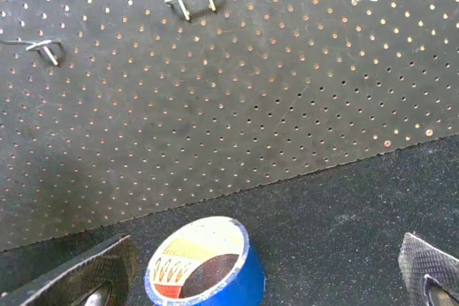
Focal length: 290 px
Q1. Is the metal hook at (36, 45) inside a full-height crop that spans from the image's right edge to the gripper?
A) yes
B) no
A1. B

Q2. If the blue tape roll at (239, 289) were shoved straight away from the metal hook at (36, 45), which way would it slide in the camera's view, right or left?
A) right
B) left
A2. A

